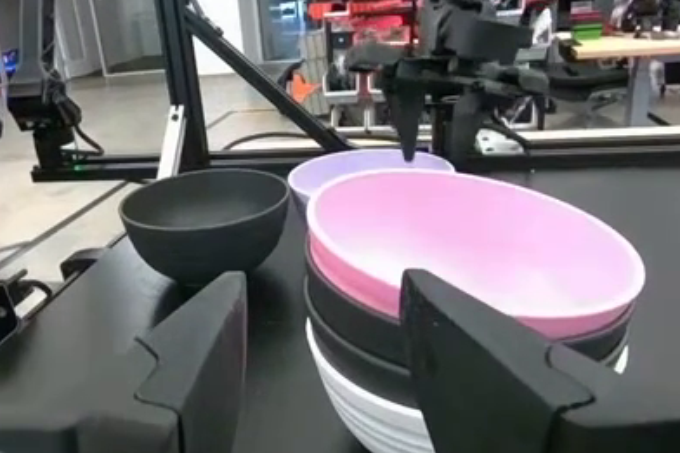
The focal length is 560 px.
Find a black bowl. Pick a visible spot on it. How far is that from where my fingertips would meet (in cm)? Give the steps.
Where the fingertips would meet: pixel (322, 294), depth ~ 10.9 cm
Black bowl: pixel (233, 200), depth ~ 54.5 cm
Ahead = object depth - fingertip depth = 54.5 - 10.9 = 43.6 cm
Right of the fingertips ~ -4.4 cm
Down from the fingertips ~ -1.7 cm
Distance = sqrt(ahead**2 + right**2 + down**2) = sqrt(43.6**2 + (-4.4)**2 + (-1.7)**2) = 43.9 cm
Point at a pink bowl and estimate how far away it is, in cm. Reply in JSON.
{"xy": [529, 254], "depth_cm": 30.0}
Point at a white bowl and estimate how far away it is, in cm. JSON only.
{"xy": [382, 422], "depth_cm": 23.5}
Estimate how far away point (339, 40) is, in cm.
246.7
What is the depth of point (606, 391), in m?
0.061
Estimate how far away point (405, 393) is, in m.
0.222
